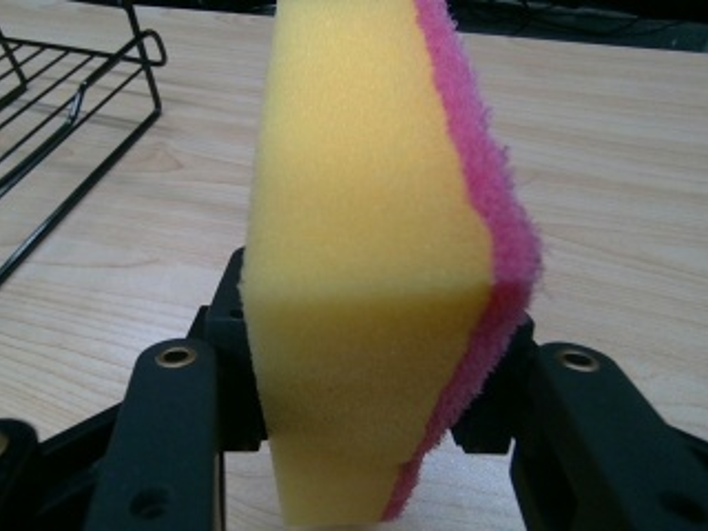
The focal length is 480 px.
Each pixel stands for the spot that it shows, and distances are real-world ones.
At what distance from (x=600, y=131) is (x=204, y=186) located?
211 millimetres

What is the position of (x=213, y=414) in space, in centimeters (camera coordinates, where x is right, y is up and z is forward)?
(-1.8, -1.9, 6.0)

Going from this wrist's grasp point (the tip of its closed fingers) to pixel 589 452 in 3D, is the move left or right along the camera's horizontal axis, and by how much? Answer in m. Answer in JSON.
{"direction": "right", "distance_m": 0.029}

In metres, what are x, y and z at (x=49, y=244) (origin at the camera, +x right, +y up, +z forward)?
(-0.143, 0.010, 0.213)

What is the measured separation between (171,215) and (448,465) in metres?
0.163

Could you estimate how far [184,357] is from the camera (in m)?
0.074

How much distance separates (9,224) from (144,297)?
0.092 m

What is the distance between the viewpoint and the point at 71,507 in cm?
5.9

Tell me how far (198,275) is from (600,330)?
0.161 m

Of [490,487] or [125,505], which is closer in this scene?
[125,505]

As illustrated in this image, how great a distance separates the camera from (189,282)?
200mm

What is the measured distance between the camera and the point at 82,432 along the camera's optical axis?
0.066 metres

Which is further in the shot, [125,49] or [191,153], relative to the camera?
[191,153]

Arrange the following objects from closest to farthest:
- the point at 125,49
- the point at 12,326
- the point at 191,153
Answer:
1. the point at 12,326
2. the point at 125,49
3. the point at 191,153

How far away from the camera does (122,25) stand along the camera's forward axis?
353mm

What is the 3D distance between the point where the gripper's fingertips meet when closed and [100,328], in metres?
0.126

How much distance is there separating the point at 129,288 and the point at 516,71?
258 mm

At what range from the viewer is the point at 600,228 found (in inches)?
8.77

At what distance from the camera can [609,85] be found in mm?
296

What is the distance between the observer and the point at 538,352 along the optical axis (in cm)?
7.8

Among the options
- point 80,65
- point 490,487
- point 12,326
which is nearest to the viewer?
point 490,487

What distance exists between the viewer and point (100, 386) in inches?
6.69

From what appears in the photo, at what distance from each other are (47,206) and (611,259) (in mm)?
264

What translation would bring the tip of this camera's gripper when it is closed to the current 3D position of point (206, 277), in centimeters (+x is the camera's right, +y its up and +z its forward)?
(-6.2, 0.1, 8.9)

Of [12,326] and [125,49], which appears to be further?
[125,49]

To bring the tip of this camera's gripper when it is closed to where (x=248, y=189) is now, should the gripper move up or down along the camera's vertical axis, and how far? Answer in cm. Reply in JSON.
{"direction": "up", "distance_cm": 4.5}

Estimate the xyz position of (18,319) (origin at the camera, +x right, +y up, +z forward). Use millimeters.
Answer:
(-140, -23, 187)
